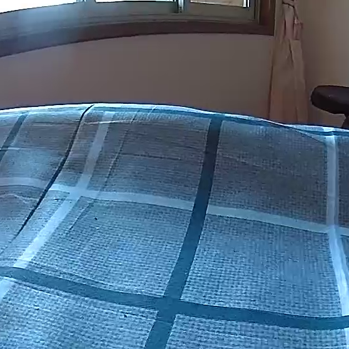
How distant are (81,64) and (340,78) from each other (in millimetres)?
1619

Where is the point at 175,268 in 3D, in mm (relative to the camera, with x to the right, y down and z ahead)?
(1, 59, 237)

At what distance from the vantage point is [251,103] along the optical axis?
2209 millimetres

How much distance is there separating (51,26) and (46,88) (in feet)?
0.78

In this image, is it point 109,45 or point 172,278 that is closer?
point 172,278

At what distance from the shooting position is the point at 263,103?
230.4cm

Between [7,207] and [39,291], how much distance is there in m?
0.12

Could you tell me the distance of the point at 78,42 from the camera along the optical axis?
4.380 ft

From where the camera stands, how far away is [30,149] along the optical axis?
36.0cm

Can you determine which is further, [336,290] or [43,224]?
[43,224]

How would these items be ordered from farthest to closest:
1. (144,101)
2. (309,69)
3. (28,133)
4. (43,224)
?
1. (309,69)
2. (144,101)
3. (28,133)
4. (43,224)

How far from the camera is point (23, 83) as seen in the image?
1221 mm

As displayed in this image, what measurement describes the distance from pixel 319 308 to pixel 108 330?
4.70 inches

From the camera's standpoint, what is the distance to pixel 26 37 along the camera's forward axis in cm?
117.8

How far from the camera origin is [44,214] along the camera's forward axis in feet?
0.95

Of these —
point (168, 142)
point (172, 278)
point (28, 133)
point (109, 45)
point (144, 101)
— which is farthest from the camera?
point (144, 101)

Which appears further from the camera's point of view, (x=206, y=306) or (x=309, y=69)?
(x=309, y=69)

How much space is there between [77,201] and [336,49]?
232.1 cm

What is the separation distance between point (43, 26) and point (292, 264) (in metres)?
1.31

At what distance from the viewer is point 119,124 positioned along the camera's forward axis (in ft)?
1.18

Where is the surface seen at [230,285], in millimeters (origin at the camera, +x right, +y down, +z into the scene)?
(33, 65, 219)

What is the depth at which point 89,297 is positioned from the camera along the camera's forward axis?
21.2 centimetres

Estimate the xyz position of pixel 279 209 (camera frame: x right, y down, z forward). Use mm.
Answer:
(81, 25, 291)
